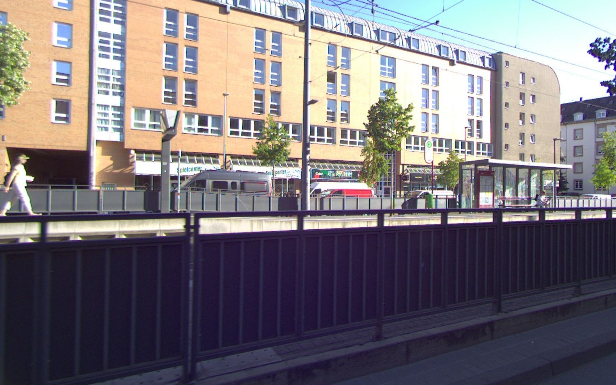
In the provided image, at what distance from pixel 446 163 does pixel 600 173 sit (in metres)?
26.8

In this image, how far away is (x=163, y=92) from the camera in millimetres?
34537

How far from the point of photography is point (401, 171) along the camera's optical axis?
43.8 meters

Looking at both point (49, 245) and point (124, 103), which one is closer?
point (49, 245)

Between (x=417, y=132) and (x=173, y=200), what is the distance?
117 ft

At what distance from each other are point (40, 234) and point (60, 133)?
77.6ft

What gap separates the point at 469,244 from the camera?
11.3 ft

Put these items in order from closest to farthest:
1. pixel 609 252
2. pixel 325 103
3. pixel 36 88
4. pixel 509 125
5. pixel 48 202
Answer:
pixel 609 252
pixel 48 202
pixel 36 88
pixel 325 103
pixel 509 125

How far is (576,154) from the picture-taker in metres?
72.1

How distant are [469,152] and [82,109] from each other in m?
42.1

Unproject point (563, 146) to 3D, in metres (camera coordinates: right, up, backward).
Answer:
(51.13, 8.86, -73.88)

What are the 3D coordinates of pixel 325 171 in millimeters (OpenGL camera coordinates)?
(1845, 2100, -38721)

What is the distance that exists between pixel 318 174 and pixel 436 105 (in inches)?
725

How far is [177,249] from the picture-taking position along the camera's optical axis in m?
8.49

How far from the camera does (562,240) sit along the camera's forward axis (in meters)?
4.19

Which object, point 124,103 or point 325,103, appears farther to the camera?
point 325,103

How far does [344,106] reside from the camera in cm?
4215

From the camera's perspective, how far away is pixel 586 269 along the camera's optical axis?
174 inches

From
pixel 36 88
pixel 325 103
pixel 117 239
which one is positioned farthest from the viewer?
pixel 325 103

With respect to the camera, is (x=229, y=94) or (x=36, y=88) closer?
(x=36, y=88)

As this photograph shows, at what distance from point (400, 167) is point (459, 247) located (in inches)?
1640

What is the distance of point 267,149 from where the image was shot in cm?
2987

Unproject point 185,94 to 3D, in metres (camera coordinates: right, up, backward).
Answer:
(-11.09, 8.55, -35.28)
